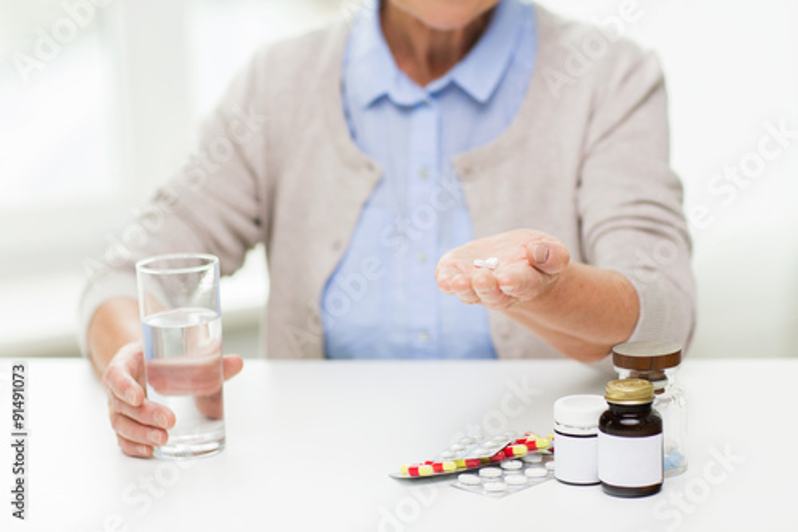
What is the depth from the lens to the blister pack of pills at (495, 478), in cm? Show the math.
Edges: (450, 485), (553, 457)
Actual size across the line of sight ≈ 7.3 cm
Size in the image = √((553 - 450)² + (485 - 457)²) = 107 px
Focal length ≈ 1710 px
Distance from the camera = focal length × actual size / size in the image = 1710 × 7.3 / 107 = 116.7 cm
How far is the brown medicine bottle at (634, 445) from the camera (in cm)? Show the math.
Edges: (628, 378), (631, 498)
Actual size across the line of sight ≈ 7.9 cm
Size in the image = √((631 - 628)² + (498 - 378)²) = 120 px
Distance from the camera = focal length × actual size / size in the image = 1710 × 7.9 / 120 = 112.6 cm
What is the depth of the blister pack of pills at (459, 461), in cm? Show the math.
Edges: (390, 474), (553, 440)
Actual size across the line of sight ≈ 11.7 cm
Size in the image = √((553 - 390)² + (474 - 440)²) = 167 px
Distance from the camera = focal length × actual size / size in the image = 1710 × 11.7 / 167 = 119.8 cm
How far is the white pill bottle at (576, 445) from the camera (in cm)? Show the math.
Edges: (580, 394), (580, 485)
Actual size across the line of sight ≈ 6.2 cm
Size in the image = 485 - 394 = 91 px
Distance from the camera = focal length × actual size / size in the image = 1710 × 6.2 / 91 = 116.5 cm
